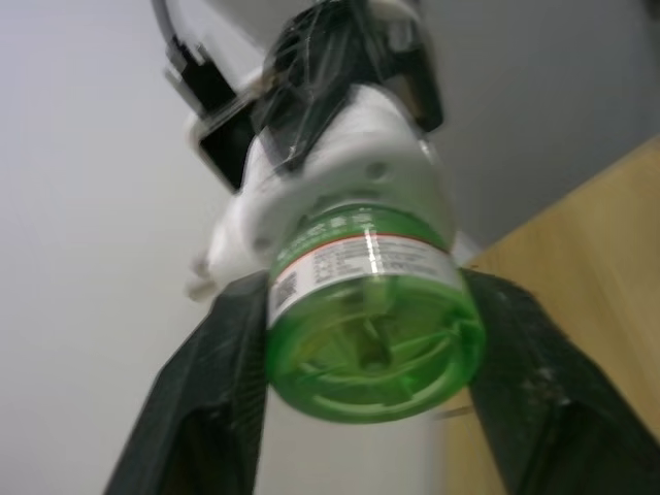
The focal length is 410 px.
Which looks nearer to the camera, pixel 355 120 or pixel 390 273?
pixel 390 273

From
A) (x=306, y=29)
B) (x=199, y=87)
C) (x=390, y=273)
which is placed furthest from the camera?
(x=199, y=87)

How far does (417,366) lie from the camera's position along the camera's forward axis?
79 mm

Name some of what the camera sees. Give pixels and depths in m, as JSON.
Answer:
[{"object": "translucent green liquid bottle", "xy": [367, 310], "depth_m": 0.070}]

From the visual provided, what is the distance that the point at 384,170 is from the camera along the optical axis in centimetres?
9.4

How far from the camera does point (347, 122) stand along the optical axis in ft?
0.308

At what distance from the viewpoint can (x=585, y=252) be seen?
0.415 metres

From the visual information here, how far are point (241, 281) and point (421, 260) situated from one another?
0.037m

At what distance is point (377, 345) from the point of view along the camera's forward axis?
0.075m

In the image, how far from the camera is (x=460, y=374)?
0.257ft

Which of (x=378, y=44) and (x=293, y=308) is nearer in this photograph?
(x=293, y=308)

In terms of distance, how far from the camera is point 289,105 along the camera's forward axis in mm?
107

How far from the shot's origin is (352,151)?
8.6 cm

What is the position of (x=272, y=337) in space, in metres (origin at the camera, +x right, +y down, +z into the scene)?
(-0.010, 0.017, 0.074)

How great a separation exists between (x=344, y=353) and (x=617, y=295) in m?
0.371

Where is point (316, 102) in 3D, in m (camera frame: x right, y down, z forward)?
(-0.003, -0.035, 0.100)

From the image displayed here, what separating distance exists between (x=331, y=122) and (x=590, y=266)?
39.9cm
